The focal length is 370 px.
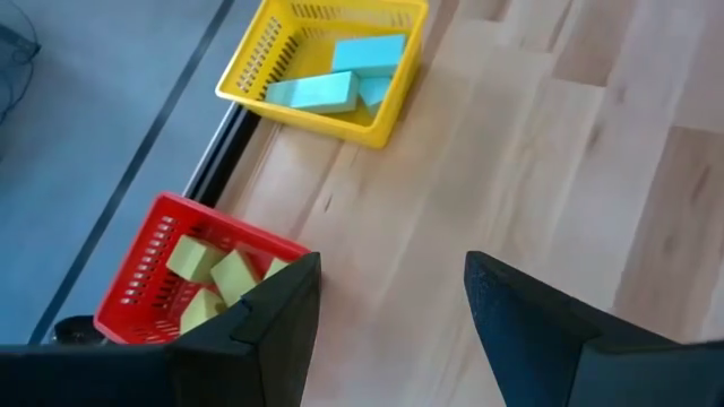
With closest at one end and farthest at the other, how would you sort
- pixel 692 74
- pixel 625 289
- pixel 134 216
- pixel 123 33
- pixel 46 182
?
1. pixel 625 289
2. pixel 692 74
3. pixel 134 216
4. pixel 46 182
5. pixel 123 33

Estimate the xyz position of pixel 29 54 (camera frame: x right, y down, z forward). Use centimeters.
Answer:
(-207.6, -94.5, 225.3)

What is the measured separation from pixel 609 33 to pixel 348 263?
10.45 inches

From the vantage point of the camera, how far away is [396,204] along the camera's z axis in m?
0.288

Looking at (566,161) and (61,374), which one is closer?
(61,374)

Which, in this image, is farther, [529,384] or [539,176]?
[539,176]

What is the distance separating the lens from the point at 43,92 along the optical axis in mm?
2106

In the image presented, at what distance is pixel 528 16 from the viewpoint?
0.300m

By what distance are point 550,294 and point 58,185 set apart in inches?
92.76

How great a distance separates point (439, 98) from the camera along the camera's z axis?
30.4 cm

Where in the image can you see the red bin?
(181, 277)

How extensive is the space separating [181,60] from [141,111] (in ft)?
1.042

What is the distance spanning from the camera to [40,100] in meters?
2.095

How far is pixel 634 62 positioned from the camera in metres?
0.263

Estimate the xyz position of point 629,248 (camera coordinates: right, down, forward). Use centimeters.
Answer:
(16.9, 2.6, 23.1)

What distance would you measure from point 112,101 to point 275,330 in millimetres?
2302

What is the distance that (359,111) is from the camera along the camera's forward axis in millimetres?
320

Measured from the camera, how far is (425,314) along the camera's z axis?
0.844 feet
